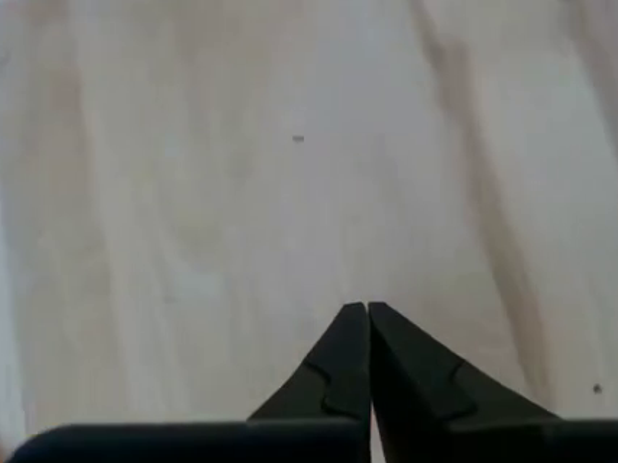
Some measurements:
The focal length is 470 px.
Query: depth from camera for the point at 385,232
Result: 15.8 centimetres
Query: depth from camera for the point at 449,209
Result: 15.4 centimetres
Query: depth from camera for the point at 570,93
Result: 14.9 centimetres
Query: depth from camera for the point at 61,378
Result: 18.2 centimetres
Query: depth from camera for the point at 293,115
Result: 17.3 centimetres
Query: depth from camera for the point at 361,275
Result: 15.8 centimetres
